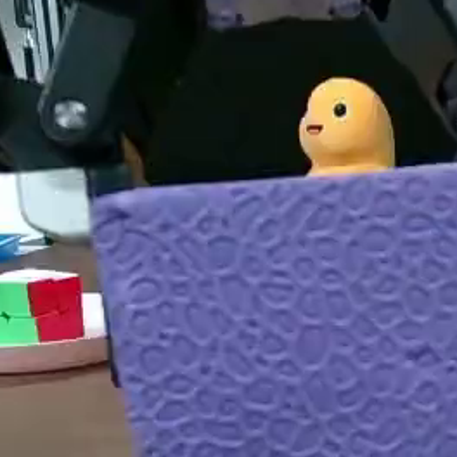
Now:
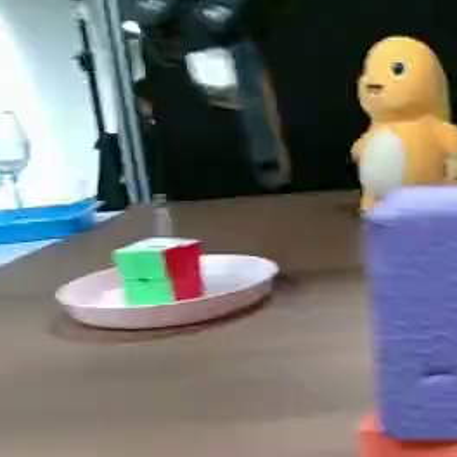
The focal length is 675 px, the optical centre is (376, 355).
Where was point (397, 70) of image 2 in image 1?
[339, 111]
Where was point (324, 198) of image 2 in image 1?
hidden
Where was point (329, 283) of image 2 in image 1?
hidden
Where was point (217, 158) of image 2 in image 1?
hidden
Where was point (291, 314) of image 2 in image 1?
hidden
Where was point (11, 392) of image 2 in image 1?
out of view
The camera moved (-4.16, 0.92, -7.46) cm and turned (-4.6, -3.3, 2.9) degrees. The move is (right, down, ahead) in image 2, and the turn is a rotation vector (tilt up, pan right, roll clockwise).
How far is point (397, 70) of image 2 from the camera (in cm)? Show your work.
Match in image 1: (339, 111)
Lens distortion: small
With the camera's turn undone = (339, 111) rotated by (4.6, 3.3, -2.9) degrees = (363, 50)
Disparity in x = 363 − 397 = -34 px
Pixels from centre = 363 − 376 = -13 px
Depth = (focal length × move right − pixels from centre × move ahead) ÷ disparity = (675 × (-4.16) − (-13) × (-7.46)) ÷ (-34) = (-2808 − 96.98) ÷ (-34) = -2904.98 ÷ (-34) = 85.4 cm
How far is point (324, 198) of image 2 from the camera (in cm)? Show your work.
Match in image 1: hidden, so can't triangulate
Depth ≈ 126.4 cm
